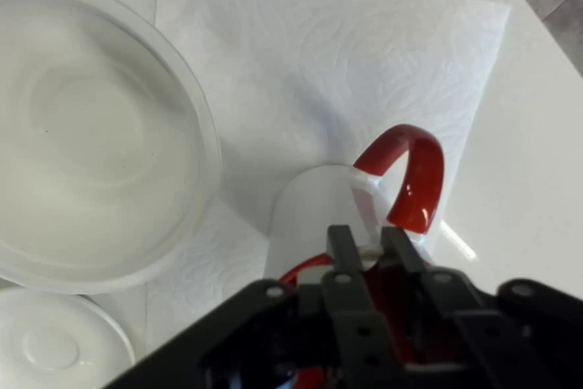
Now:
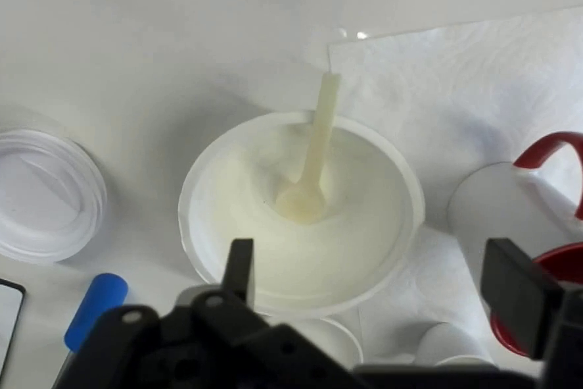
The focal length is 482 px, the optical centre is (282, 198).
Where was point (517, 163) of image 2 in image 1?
[357, 164]
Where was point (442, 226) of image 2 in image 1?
[260, 225]
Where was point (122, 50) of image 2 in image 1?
out of view
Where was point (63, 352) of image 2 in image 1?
out of view
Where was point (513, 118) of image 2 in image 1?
[364, 112]
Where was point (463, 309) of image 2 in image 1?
hidden
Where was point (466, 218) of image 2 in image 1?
[282, 214]
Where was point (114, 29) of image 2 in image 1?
out of view
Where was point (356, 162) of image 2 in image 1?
[168, 108]
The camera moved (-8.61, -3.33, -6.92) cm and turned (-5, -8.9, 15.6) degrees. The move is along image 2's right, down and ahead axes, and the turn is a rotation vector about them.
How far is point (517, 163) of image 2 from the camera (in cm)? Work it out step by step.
Match in image 1: (357, 164)
Lens distortion: small
Corrected for the turn = (357, 164) rotated by (5, 8.9, -15.6) degrees = (418, 89)
Parallax in x = 418 - 517 = -99 px
Pixels from centre = 418 - 282 = 136 px
Depth = (focal length * move right - pixels from centre * move ahead) / parallax = (482 * (-8.61) - 136 * (-6.92)) / (-99) = (-4150.02 - (-941.12)) / (-99) = -3208.9 / (-99) = 32.4 cm
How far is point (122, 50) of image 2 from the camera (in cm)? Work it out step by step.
Match in image 1: out of view, so can't triangulate
Depth by eye ~ 30.1 cm
